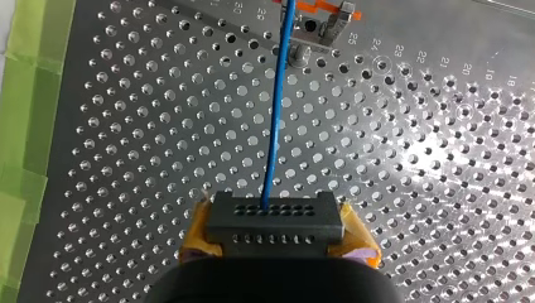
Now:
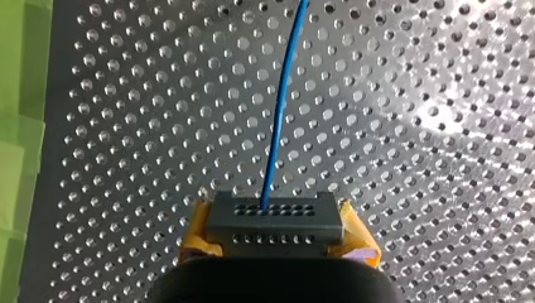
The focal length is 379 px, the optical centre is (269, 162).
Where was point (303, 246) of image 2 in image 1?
on the gripper
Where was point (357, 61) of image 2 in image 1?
[344, 113]
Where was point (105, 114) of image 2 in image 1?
[104, 165]
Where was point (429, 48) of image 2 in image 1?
[409, 101]
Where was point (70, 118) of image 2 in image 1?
[70, 169]
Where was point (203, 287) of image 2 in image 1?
on the gripper
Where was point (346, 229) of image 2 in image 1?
on the gripper
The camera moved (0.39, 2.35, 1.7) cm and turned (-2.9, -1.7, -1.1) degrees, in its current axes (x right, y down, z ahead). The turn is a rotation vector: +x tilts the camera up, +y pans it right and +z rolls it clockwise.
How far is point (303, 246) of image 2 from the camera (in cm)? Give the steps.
Same point in image 1: it moves with the camera, so can't triangulate
Depth ≈ 11.8 cm
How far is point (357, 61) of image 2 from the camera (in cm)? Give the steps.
Same point in image 1: (344, 113)
Lens distortion: small
With the camera's turn undone = (344, 113) rotated by (2.9, 1.7, 1.1) degrees = (358, 95)
Disparity in y = 95 - 61 = 34 px
Pixels from centre = 95 - 162 = -67 px
Depth = (focal length * move down - pixels from centre * move ahead) / disparity = (379 * 2.35 - (-67) * 1.7) / 34 = (890.65 - (-113.9)) / 34 = 1004.55 / 34 = 29.5 cm
